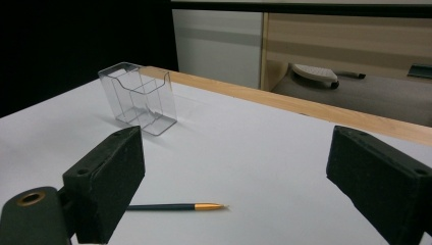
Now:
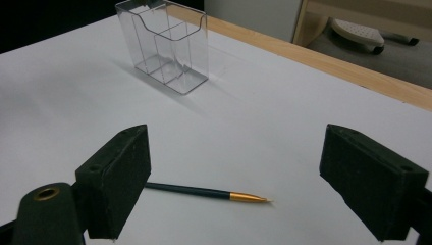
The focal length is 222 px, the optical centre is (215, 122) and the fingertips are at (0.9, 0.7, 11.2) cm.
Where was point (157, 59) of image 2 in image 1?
[134, 111]
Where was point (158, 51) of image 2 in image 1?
[134, 104]
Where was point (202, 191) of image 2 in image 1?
[171, 206]
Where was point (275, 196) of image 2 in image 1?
[231, 202]
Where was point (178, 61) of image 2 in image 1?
[150, 110]
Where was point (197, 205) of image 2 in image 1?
[167, 218]
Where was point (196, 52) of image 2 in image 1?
[165, 101]
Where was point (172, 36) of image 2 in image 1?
[145, 90]
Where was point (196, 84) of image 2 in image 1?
[167, 126]
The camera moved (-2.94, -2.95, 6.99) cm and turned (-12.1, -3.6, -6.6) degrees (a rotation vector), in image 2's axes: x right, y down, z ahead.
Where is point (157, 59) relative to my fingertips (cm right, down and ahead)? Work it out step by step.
Match in image 1: (134, 111)
Lens distortion: small
Corrected for the turn = (134, 111) rotated by (12.1, 3.6, 6.6) degrees = (151, 55)
Shift in x = 151 - 157 = -6 px, too small to triangulate
Depth ≈ 31.5 cm
Right of the camera = (x - centre x) * depth / focal length = (157 - 215) * 31.5 / 222 = -8.2 cm
Down from the camera = (y - centre y) * depth / focal length = (59 - 122) * 31.5 / 222 = -8.9 cm
From the fingertips = (right, down, depth) - fingertips = (-8.2, -8.9, 31.5) - (0.9, 0.7, 11.2) = (-9.1, -9.6, 20.3) cm
Between the fingers? no
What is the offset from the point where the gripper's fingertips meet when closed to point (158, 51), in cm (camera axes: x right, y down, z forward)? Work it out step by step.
Match in image 1: (134, 104)
Lens distortion: small
Corrected for the turn = (134, 104) rotated by (12.1, 3.6, 6.6) degrees = (152, 47)
Shift in x = 152 - 158 = -6 px, too small to triangulate
Depth ≈ 29.9 cm
Right of the camera = (x - centre x) * depth / focal length = (158 - 215) * 29.9 / 222 = -7.7 cm
Down from the camera = (y - centre y) * depth / focal length = (51 - 122) * 29.9 / 222 = -9.6 cm
From the fingertips = (right, down, depth) - fingertips = (-7.7, -9.6, 29.9) - (0.9, 0.7, 11.2) = (-8.6, -10.3, 18.7) cm
Between the fingers? no
